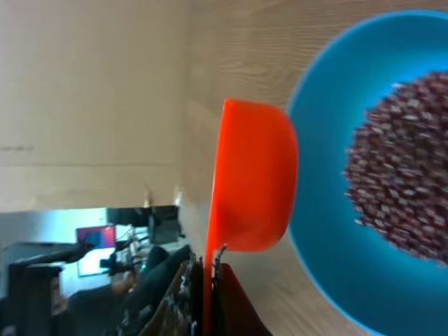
- fingers to the scoop at column 255, row 183 forward along the approach axis: 1.8 centimeters
- sideways offset of the scoop at column 255, row 183 from fingertips: 1.4 centimeters to the right
- tool-frame planar fingertip move to the blue bowl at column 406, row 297: 11.5 centimeters to the right; 7.5 centimeters down
- Image up/down needed from the tool axis for the scoop at column 255, row 183: Up
- the blue bowl along-axis offset from the jaw tips: 6.0 centimeters
